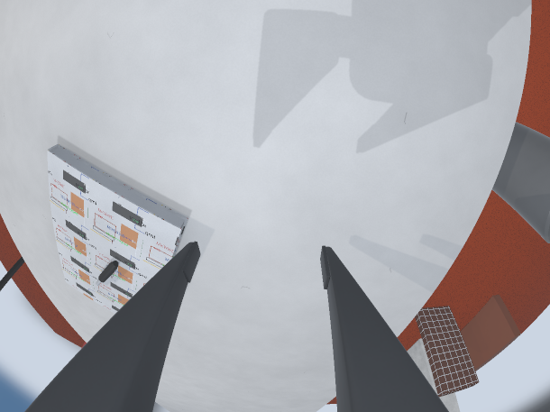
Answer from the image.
### What's the depth to the plug at (x=107, y=272)? A rough figure will do.
I'd say 6 in.

### Pick the farther one: pixel (x=150, y=34) or the book at (x=107, y=230).
It's the book at (x=107, y=230).

### How far does pixel (x=121, y=213) lie from the point of view of this shot? A rough figure will do.
Close to 6 in.

